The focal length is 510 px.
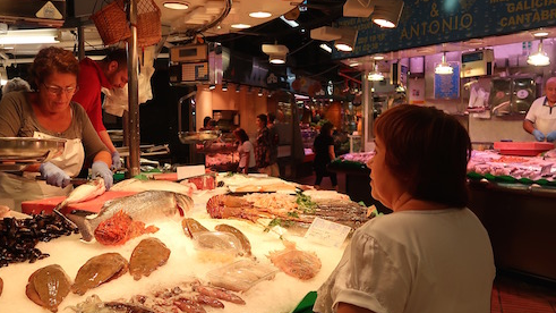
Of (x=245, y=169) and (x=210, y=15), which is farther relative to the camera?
(x=245, y=169)

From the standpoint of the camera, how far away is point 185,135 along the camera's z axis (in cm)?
578

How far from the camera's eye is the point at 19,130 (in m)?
3.64

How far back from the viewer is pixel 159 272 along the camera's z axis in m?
2.02

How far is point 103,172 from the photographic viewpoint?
12.1ft

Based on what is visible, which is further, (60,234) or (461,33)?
(461,33)

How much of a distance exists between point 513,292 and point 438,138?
206 inches

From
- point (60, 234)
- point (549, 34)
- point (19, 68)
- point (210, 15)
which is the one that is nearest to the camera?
point (60, 234)

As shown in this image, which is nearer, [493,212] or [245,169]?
[493,212]

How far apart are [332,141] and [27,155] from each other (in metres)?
12.9

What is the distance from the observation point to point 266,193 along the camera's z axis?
379 centimetres

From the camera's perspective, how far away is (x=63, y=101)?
3621 millimetres

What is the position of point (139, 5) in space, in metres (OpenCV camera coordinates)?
(-1.23, -1.34, 4.58)

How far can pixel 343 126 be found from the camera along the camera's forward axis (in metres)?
31.7

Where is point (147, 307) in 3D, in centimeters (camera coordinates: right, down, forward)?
(-42, 49, 162)

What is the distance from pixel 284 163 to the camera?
58.7 feet

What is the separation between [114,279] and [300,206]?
159 centimetres

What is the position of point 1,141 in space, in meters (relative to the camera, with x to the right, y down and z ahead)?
(-1.13, -0.06, 2.08)

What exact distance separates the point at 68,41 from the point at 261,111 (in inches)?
470

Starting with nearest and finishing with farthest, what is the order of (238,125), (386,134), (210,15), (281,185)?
(386,134), (281,185), (210,15), (238,125)

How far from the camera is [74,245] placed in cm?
231

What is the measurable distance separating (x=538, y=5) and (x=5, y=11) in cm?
629

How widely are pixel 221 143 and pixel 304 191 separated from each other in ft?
23.9
